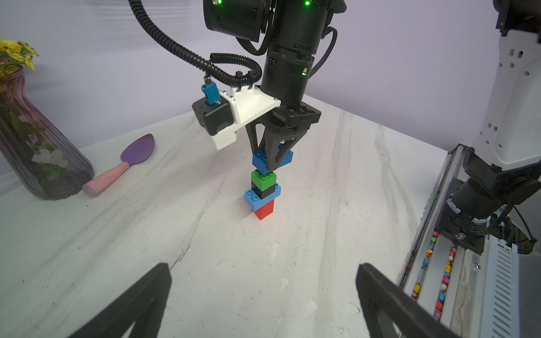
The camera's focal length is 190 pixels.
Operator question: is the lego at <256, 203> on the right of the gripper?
no
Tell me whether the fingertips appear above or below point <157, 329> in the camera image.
above
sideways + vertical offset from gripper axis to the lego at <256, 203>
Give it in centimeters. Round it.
left 2, then down 12
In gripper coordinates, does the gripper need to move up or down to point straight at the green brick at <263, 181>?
down
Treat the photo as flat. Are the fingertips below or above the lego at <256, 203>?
below
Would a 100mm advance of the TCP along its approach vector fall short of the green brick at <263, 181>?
yes
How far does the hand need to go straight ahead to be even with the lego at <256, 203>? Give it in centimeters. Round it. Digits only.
21
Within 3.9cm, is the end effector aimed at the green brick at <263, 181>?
no
